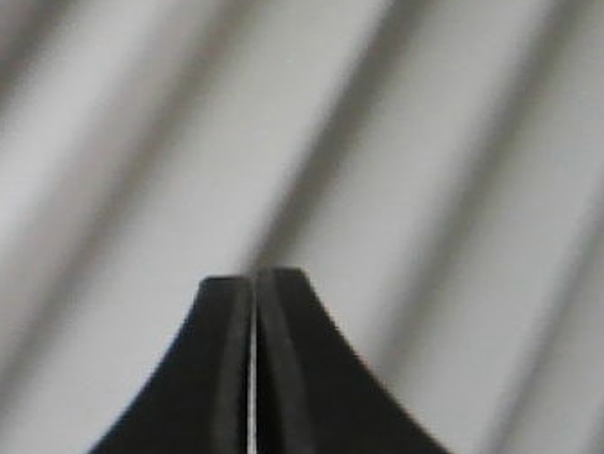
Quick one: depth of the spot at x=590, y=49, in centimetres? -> About 76 centimetres
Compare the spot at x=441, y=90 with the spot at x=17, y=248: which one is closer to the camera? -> The spot at x=17, y=248
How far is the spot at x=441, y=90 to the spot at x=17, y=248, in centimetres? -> About 36 centimetres
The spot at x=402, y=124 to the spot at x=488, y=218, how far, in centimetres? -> About 11 centimetres
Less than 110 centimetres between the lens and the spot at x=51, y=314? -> Yes
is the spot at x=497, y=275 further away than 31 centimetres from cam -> Yes
